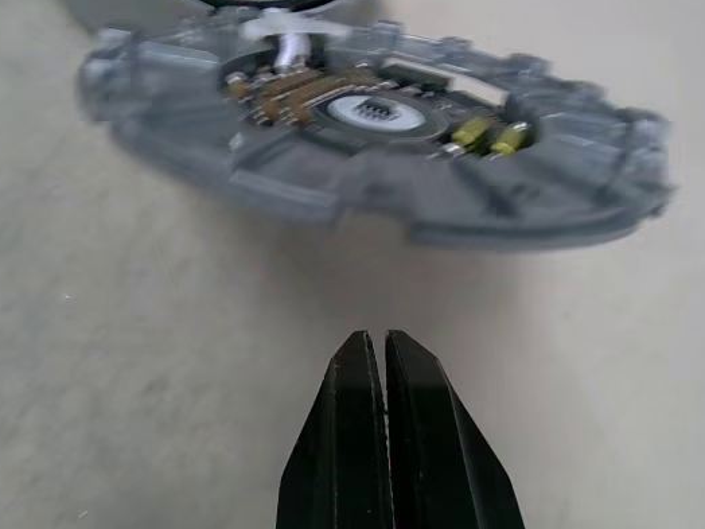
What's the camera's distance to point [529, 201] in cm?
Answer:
8.4 centimetres
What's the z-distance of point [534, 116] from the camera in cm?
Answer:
10.6 centimetres
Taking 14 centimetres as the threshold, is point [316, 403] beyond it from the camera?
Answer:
no
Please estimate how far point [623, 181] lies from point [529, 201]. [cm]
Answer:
2.5 centimetres
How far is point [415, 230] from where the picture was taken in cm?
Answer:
8.3 centimetres
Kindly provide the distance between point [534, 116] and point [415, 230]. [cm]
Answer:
4.1 centimetres
